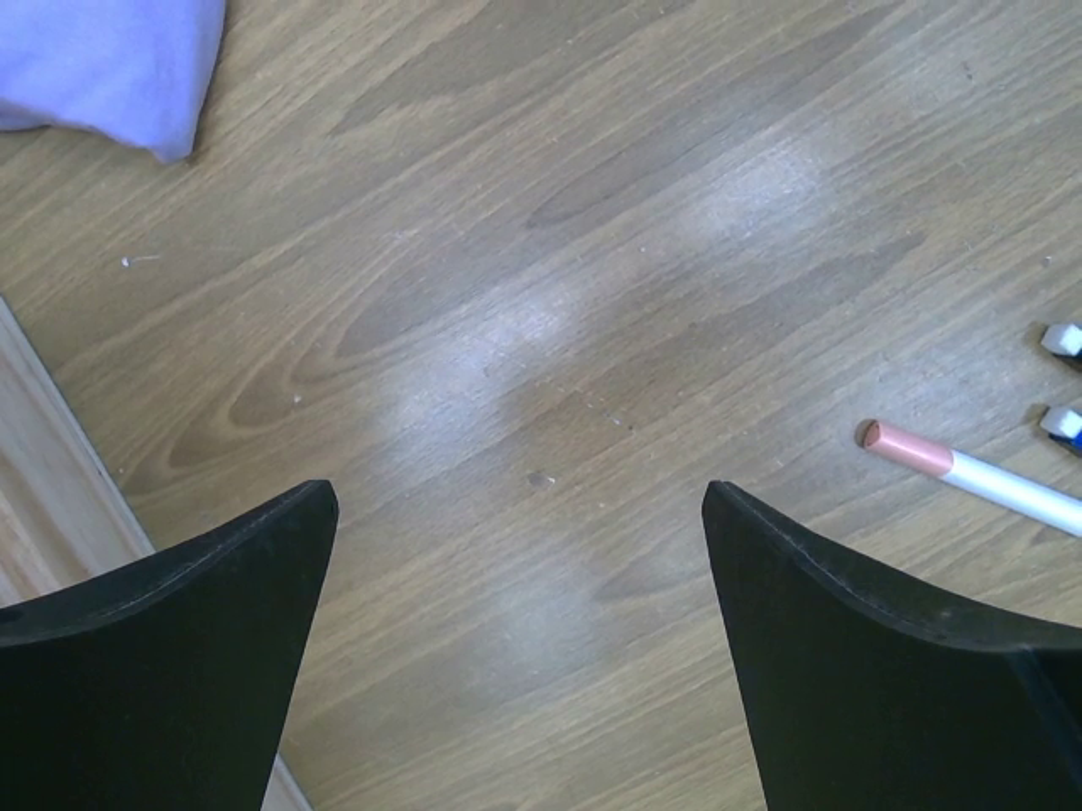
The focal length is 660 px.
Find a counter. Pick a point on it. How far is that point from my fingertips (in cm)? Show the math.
Where the fingertips would meet: at (517, 497), depth ≈ 14.9 cm
Counter: at (506, 254), depth ≈ 26.6 cm
Forward = object depth − fingertip depth = 26.6 − 14.9 = 11.7 cm
Right of the fingertips ≈ -0.9 cm
Down from the fingertips ≈ -8.3 cm
Total distance = √(forward² + right² + down²) = √(11.7² + (-0.9)² + (-8.3)²) = 14.4 cm
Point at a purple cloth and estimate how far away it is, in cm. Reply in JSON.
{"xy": [102, 66], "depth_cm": 23.6}
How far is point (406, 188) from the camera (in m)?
0.27
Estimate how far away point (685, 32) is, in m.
0.25
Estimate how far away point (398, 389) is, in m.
0.28
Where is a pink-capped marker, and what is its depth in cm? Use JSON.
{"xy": [913, 450], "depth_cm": 25.3}
